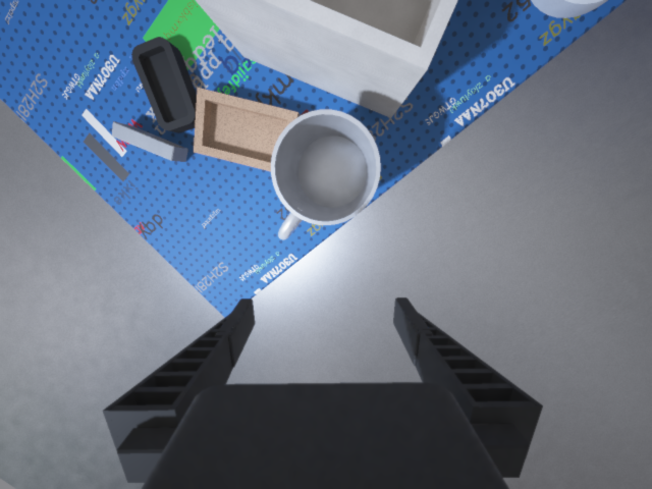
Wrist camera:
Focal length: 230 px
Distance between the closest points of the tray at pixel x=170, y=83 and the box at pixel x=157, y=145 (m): 0.012 metres
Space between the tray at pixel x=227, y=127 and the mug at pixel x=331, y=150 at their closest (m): 0.004 metres
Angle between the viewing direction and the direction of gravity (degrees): 17 degrees
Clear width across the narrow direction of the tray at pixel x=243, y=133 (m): 0.043 metres
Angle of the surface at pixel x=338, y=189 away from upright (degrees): 90 degrees
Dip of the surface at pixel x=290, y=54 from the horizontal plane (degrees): 90 degrees
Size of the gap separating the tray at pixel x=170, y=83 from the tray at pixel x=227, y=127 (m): 0.004 metres
